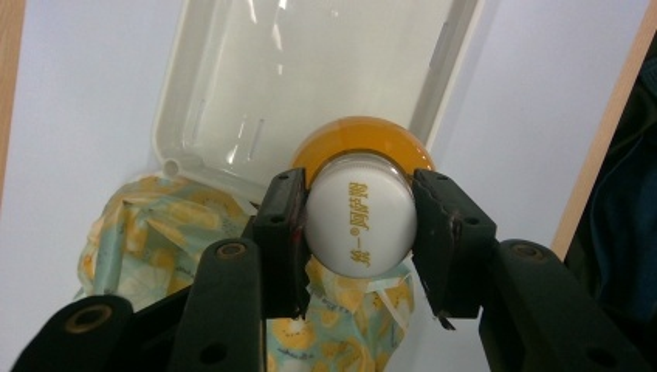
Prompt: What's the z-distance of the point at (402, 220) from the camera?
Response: The point at (402, 220) sits about 9.2 cm away.

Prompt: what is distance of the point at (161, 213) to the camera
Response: It's about 19.2 cm away.

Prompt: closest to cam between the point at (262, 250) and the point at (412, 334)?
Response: The closer one is the point at (262, 250).

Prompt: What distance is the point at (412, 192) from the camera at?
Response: The point at (412, 192) sits about 10.3 cm away.

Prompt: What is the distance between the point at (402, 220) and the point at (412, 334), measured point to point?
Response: Around 24.7 cm, point to point.

